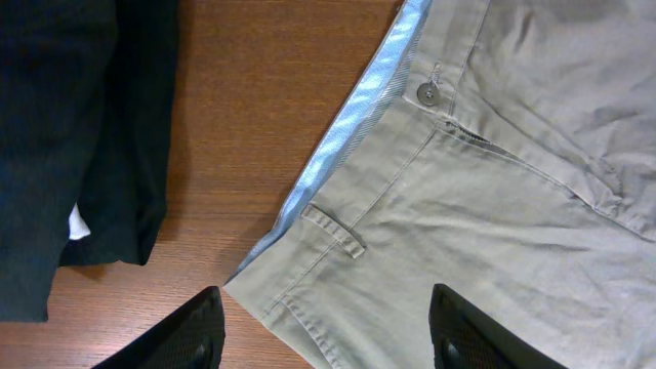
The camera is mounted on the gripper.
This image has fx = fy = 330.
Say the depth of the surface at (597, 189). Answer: 24.5 cm.
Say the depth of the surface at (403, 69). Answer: 25.1 cm.
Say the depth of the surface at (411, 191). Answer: 25.3 cm.
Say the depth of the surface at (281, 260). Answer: 26.1 cm.
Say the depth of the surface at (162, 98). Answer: 25.0 cm.
